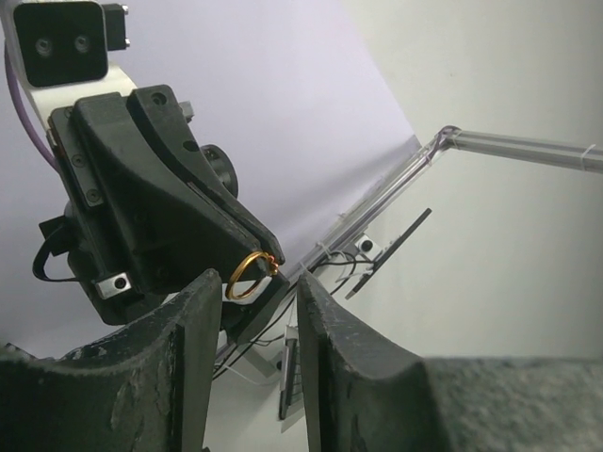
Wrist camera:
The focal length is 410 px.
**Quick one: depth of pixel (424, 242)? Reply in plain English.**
It's roughly 121.3 cm from the lens.

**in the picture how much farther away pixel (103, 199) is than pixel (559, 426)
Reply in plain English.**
Pixel (103, 199) is 15.8 cm farther back.

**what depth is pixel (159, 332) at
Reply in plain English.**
Somewhere near 8.4 cm.

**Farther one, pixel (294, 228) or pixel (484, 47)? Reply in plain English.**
pixel (484, 47)

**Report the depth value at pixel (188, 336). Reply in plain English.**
9.3 cm, roughly.

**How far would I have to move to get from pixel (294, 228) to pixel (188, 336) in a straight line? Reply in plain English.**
I get 75.2 cm.

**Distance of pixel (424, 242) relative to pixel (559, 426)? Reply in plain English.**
Roughly 122.9 cm.

